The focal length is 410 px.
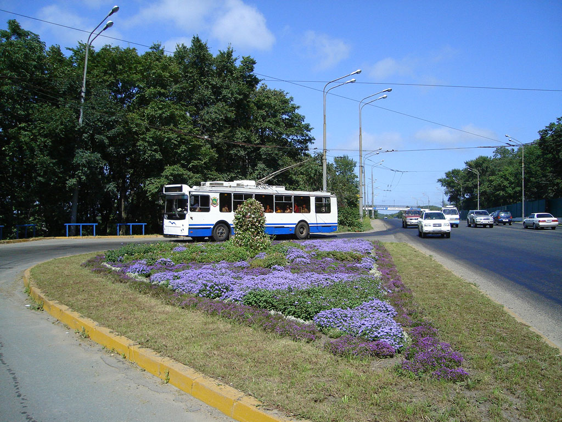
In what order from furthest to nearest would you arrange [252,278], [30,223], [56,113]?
[30,223] > [56,113] > [252,278]

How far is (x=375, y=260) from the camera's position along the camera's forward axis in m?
13.1

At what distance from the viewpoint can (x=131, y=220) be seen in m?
39.0

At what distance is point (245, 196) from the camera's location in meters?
23.5

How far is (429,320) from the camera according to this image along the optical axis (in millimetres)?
6434

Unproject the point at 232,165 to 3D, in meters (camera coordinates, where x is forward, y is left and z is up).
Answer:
(37.34, 4.41, 4.16)

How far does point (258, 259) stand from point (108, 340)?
243 inches

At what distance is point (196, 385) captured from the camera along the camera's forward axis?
444 centimetres

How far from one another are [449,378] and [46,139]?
27851 millimetres

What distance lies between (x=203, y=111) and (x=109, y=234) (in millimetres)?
12996

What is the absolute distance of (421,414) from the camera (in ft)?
12.0

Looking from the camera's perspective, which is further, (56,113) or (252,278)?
(56,113)

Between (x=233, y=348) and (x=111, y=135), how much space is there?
26864 millimetres

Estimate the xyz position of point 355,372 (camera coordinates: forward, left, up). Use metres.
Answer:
(4.55, -0.83, -1.78)

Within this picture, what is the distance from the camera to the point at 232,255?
12336 millimetres

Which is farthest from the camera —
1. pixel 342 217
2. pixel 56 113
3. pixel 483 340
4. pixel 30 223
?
pixel 342 217

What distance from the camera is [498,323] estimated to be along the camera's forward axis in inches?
254

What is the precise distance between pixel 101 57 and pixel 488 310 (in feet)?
108

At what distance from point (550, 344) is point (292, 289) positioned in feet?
13.9

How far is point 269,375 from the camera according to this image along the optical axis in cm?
450

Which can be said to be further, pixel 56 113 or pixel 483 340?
pixel 56 113

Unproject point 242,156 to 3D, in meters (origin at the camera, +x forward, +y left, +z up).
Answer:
(37.59, 3.48, 4.94)

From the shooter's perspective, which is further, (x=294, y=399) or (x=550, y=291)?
(x=550, y=291)
